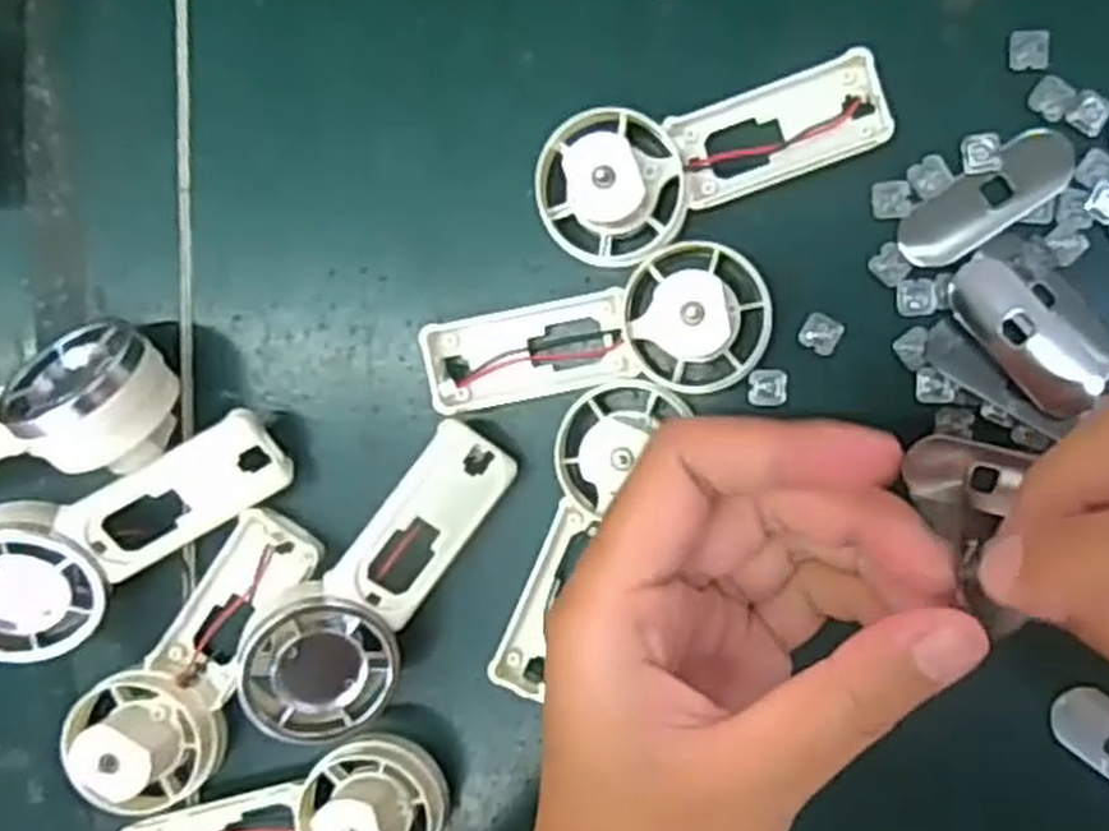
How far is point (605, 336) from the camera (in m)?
0.254
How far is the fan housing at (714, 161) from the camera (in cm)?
26.3
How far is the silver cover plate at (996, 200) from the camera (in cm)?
27.1
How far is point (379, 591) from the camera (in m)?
0.267
